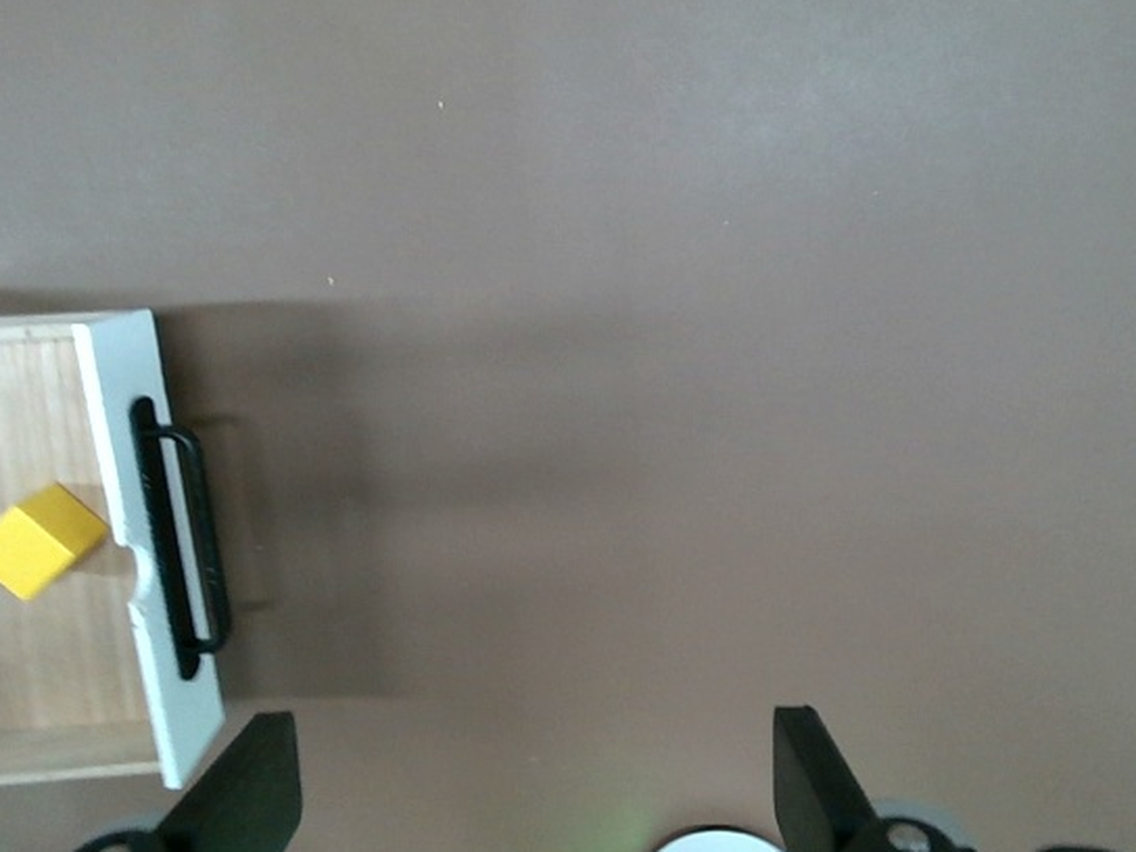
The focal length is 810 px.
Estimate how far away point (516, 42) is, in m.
0.56
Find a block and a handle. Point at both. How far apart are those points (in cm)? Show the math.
Block: at (38, 541), depth: about 52.3 cm
Handle: at (182, 543), depth: about 55.2 cm
Difference across the image: about 8.1 cm
Depth difference = 55.2 - 52.3 = 2.9 cm
Total distance = sqrt(difference across the image^2 + depth difference^2) = sqrt(8.1^2 + 2.9^2) = 8.6 cm
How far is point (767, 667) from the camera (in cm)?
67.0
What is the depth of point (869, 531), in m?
0.63
